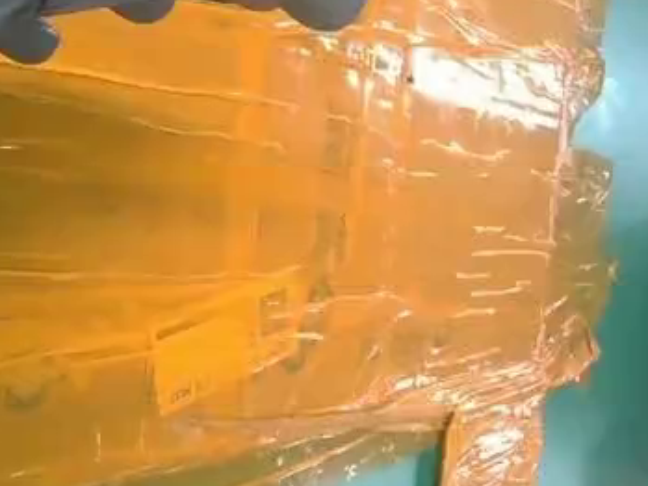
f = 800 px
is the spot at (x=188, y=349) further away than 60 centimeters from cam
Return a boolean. False
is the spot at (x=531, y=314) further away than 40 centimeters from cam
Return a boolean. True
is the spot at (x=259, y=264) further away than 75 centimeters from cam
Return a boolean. False
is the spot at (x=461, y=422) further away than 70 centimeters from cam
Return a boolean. False
